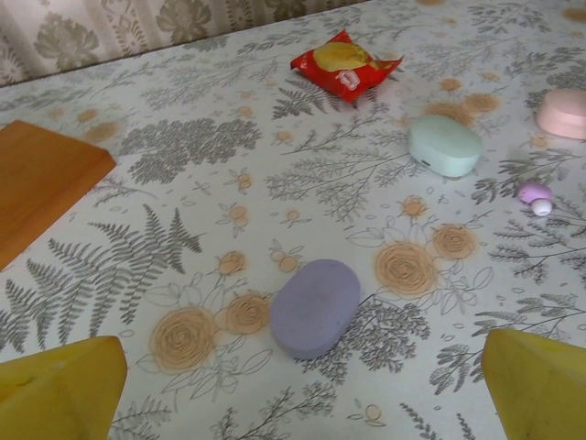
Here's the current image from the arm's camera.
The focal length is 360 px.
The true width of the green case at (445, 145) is 5.8 centimetres.
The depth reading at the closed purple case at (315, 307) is 19.5 centimetres.
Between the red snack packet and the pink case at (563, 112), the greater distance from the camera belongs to the red snack packet.
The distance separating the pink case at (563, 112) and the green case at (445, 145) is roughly 11.1 centimetres.
